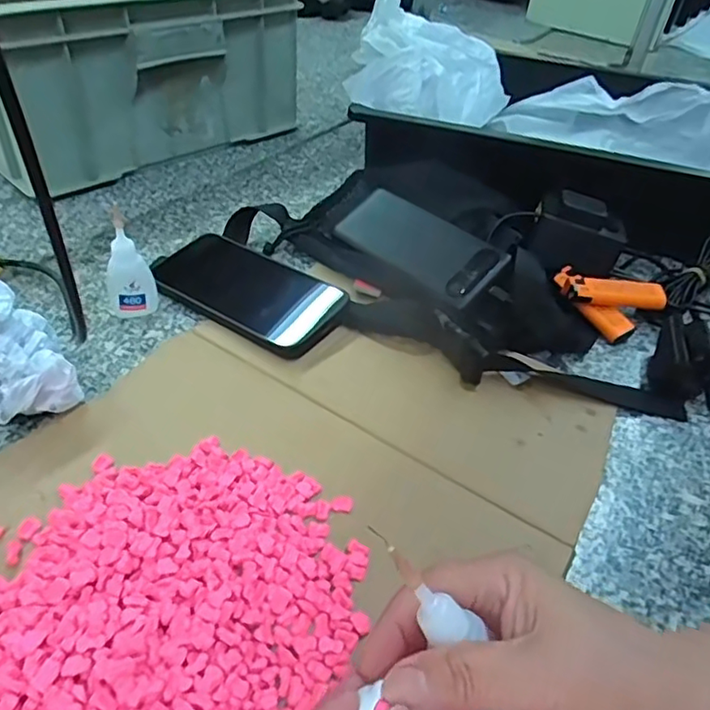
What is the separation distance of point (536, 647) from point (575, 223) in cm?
40.2

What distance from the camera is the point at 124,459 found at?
1.196ft

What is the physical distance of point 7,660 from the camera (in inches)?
9.98

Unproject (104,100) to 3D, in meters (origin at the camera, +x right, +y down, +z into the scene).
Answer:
(-0.245, -0.249, 0.576)

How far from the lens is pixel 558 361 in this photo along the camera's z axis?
46.2cm

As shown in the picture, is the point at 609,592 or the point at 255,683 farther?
the point at 609,592

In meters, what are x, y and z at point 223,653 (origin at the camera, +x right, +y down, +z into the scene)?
(-0.058, 0.132, 0.261)

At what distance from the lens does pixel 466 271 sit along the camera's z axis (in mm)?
489

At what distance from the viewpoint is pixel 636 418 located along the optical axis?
42.2cm

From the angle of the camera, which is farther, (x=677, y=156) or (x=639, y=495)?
(x=677, y=156)

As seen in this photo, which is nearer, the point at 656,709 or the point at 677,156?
the point at 656,709

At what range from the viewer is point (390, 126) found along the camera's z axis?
58.2 centimetres

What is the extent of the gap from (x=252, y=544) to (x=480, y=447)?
161 mm

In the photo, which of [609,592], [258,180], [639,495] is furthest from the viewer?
[258,180]

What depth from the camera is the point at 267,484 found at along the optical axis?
0.342 m

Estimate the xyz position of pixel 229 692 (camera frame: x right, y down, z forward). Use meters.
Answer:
(-0.053, 0.144, 0.251)

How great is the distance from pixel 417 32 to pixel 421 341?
1.450 feet

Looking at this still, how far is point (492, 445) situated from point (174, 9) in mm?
502

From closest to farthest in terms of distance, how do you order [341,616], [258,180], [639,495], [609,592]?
[341,616] → [609,592] → [639,495] → [258,180]

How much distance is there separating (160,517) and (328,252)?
0.297 meters

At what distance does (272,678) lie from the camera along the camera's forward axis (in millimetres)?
264

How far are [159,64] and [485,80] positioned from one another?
0.394 meters

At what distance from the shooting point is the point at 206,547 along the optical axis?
0.992ft
